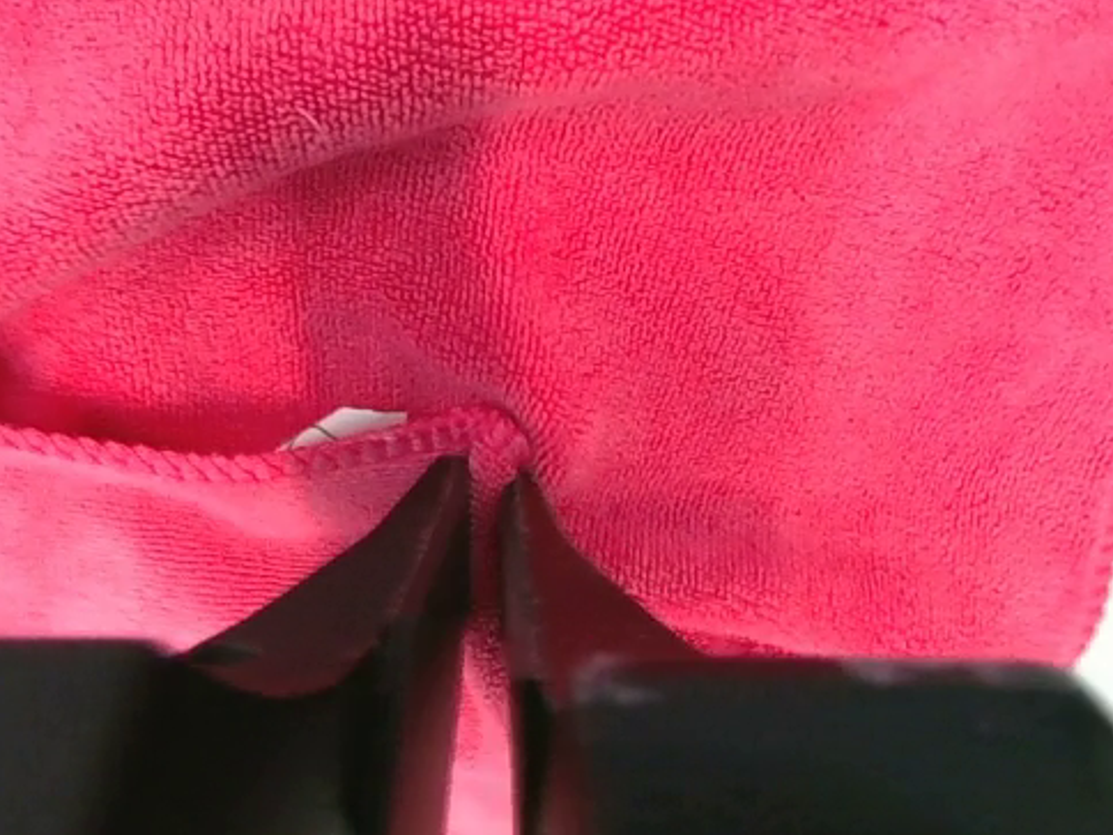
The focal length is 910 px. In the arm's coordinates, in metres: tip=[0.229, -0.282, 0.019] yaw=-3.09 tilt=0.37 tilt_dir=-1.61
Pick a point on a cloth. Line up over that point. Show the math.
Cloth: pixel (766, 182)
Going straight down, the gripper lands at: (484, 487)
Offset right in the picture ≈ 0.042 m
Offset up in the picture ≈ 0.050 m
Picture right, in the arm's axes = (cos(yaw), sin(yaw)) = (cos(-3.09), sin(-3.09)) = (-0.999, -0.052)
Picture up, in the arm's axes = (-sin(yaw), cos(yaw)) = (0.052, -0.999)
Move = offset right × picture right + offset up × picture up = 0.042 × (-0.999, -0.052) + 0.050 × (0.052, -0.999) = (-0.039, -0.052) m
Target = tip + move = (0.229, -0.282) + (-0.039, -0.052) = (0.190, -0.334) m
Distance to move = √((-0.039)² + (-0.052)²) = 0.065 m
Lined up to begin with (within 0.02 m)? 0.065 ≥ 0.02, so no
